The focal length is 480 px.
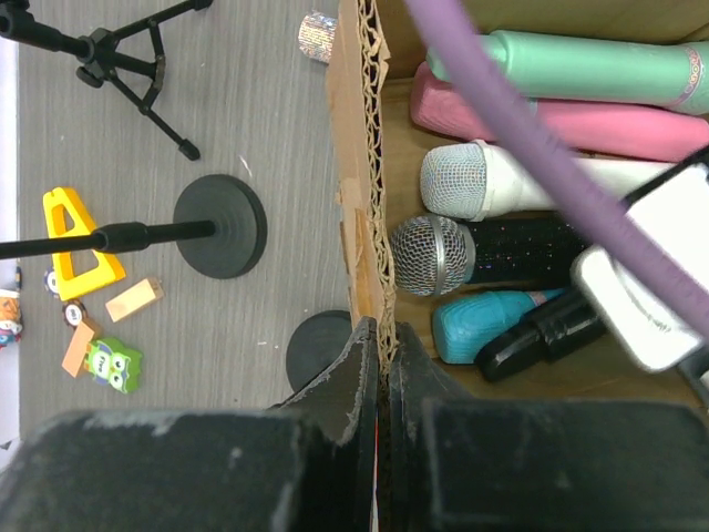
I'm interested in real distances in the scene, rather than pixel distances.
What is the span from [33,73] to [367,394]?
2.238ft

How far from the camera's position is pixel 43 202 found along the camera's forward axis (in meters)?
0.600

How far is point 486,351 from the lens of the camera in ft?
0.902

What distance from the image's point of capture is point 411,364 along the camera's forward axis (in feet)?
0.341

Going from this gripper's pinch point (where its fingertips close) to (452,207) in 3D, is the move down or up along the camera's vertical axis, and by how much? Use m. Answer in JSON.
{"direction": "up", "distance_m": 0.053}

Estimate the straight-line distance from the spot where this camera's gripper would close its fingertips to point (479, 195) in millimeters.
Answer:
149

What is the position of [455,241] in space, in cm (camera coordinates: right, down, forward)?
(5.9, -1.4, 27.2)

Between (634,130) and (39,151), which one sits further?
(39,151)

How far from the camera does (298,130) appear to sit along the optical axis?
47.3cm

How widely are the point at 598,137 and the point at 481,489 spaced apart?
308mm

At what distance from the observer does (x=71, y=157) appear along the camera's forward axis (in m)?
0.593

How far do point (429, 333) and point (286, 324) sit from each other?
0.233m

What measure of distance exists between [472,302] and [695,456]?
0.876 ft

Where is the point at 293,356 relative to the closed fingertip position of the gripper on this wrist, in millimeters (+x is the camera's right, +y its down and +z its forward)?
(-72, 74, 351)

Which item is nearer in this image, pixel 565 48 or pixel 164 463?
pixel 164 463

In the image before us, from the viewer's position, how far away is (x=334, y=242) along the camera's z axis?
1.557ft

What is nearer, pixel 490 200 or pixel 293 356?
pixel 490 200

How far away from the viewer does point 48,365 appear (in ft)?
2.169

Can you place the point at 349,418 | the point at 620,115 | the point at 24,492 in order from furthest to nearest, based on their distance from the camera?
the point at 620,115 → the point at 349,418 → the point at 24,492

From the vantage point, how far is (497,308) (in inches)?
11.25

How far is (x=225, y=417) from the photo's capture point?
0.115 feet

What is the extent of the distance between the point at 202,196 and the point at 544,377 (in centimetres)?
38.4

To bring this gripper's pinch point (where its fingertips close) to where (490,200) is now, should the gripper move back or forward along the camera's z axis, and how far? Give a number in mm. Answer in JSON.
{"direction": "forward", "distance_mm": 122}

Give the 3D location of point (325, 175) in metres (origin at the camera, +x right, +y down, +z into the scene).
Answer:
(-0.027, -0.087, 0.469)

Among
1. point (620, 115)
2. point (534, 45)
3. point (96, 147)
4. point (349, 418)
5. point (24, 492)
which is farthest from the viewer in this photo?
point (96, 147)

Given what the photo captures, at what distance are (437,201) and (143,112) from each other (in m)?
0.336

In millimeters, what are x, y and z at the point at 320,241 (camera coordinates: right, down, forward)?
(-32, -25, 480)
